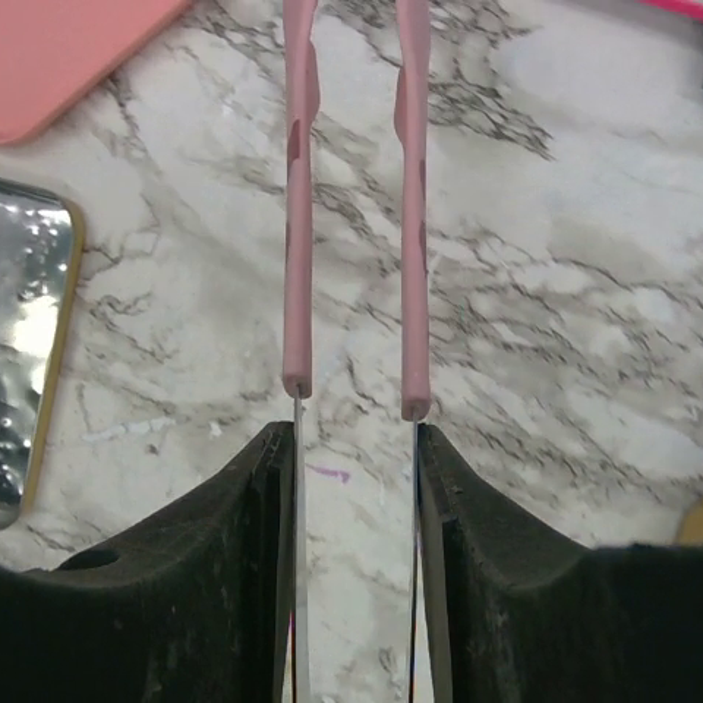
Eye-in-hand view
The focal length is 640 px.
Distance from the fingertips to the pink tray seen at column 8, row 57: 30.0 cm.
